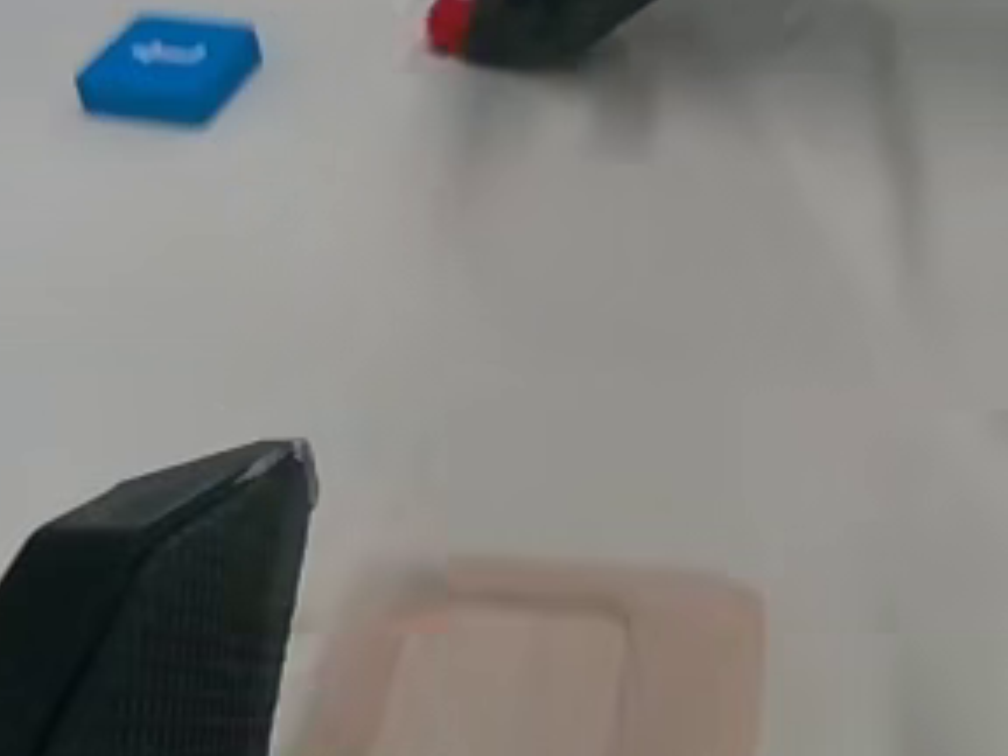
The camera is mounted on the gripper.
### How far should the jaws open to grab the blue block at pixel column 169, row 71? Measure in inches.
Best guess: 1.3 in.

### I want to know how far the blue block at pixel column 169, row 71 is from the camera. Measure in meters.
Somewhere near 0.298 m.

